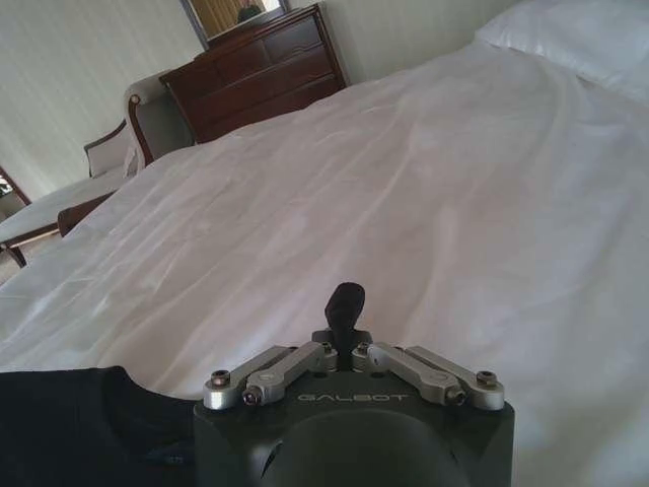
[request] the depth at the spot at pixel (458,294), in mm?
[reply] 323 mm.
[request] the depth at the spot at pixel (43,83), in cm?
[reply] 320.4 cm.
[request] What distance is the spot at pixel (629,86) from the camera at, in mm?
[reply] 497 mm.
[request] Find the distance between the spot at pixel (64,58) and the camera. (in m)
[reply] 3.083 m.
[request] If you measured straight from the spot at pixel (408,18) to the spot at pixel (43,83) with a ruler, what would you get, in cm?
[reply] 292.2 cm.
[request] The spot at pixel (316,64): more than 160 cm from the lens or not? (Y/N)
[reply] Y.
